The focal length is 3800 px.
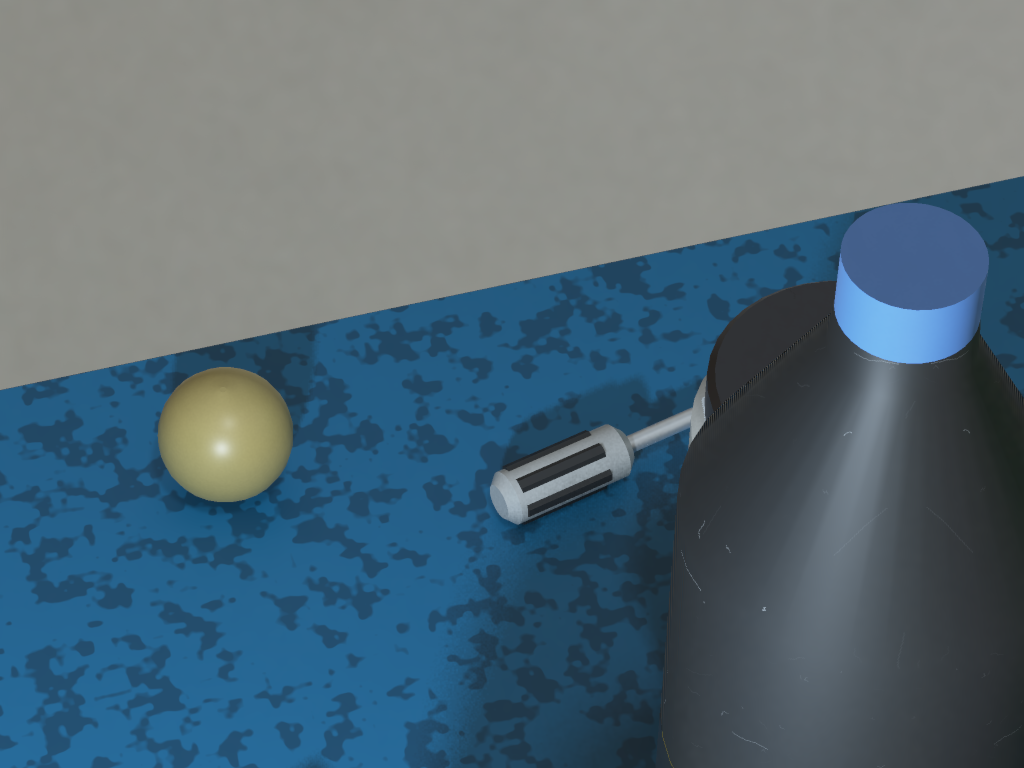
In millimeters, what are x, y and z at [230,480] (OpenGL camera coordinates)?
(-82, -28, -1101)

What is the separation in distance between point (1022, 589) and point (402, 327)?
402 mm

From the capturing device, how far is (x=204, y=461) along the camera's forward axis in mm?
1098

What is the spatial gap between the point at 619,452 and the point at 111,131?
1319 millimetres

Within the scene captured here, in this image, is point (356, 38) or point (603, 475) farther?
point (356, 38)

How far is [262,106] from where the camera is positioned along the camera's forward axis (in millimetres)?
2412

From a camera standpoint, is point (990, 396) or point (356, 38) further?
point (356, 38)

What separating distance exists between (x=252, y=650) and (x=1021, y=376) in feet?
0.837

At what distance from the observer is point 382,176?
2.373 meters

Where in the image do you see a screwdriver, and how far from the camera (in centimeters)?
(573, 469), 111.4 centimeters

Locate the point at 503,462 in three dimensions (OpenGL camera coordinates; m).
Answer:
(-0.003, -0.024, -1.137)

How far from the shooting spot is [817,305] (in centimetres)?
99.9

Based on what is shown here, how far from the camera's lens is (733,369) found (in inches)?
38.72

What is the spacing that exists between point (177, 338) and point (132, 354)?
0.029 metres

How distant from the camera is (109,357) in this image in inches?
89.28

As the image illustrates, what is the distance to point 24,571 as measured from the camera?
1106mm

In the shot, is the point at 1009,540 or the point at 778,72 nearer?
the point at 1009,540

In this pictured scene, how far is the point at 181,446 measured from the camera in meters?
1.100
